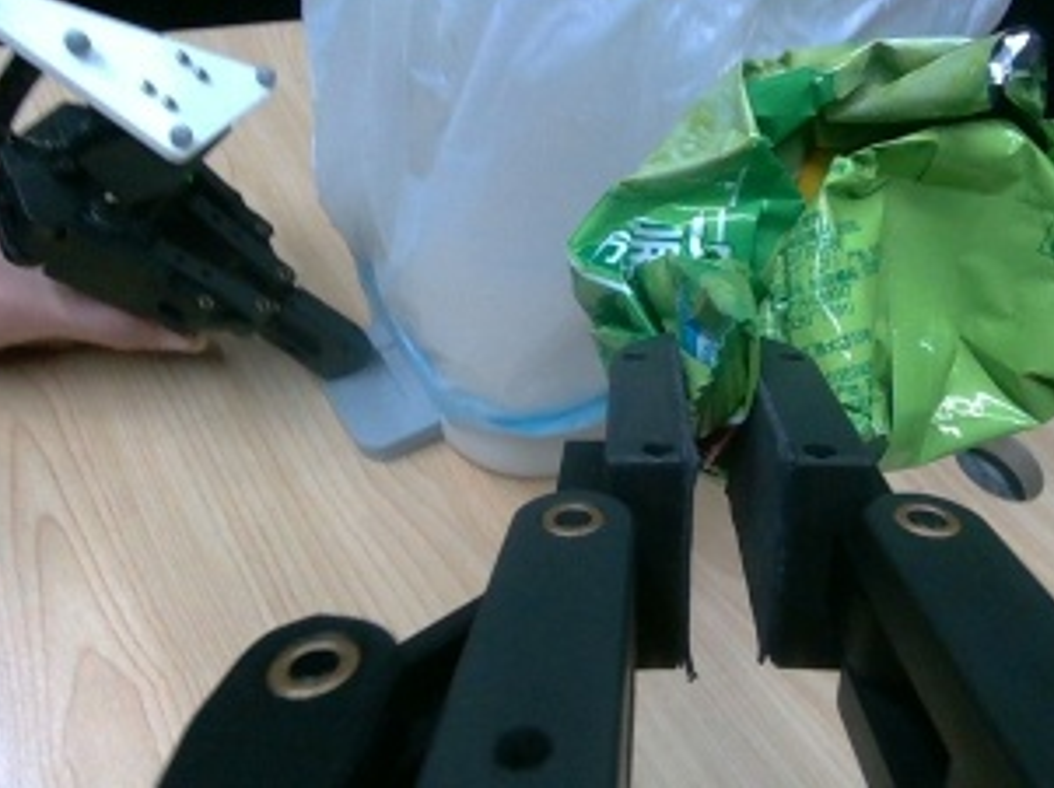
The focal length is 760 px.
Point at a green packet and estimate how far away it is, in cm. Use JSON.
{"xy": [989, 250], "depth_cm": 12.4}
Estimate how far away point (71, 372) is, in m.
0.327
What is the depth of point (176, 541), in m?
0.286
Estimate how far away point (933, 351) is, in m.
0.124
